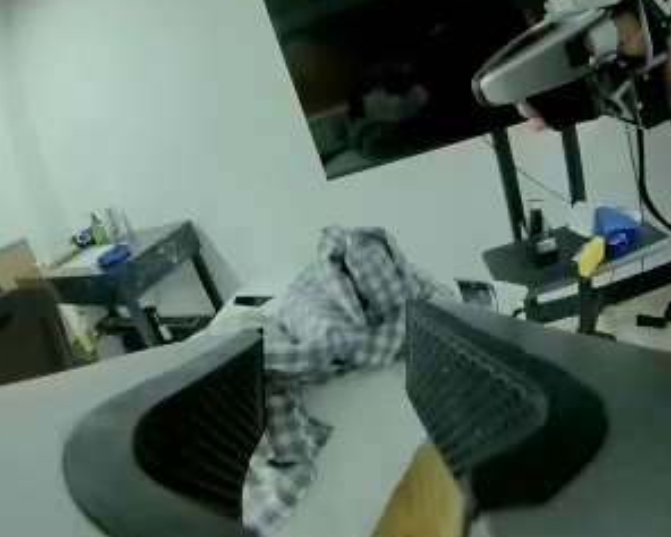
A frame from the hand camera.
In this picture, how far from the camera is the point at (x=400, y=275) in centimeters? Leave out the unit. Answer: 41.2
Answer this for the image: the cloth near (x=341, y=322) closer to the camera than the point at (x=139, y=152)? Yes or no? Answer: yes
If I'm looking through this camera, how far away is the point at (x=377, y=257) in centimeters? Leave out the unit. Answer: 39.9
